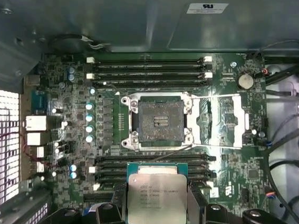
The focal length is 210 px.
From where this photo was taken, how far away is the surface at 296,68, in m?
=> 0.290 m.
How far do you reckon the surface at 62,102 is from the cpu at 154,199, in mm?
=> 181 mm.
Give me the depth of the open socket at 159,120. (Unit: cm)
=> 27.2 cm.
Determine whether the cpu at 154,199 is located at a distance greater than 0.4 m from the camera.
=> No.
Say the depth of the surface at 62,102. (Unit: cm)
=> 26.9 cm.
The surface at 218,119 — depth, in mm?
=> 279 mm.
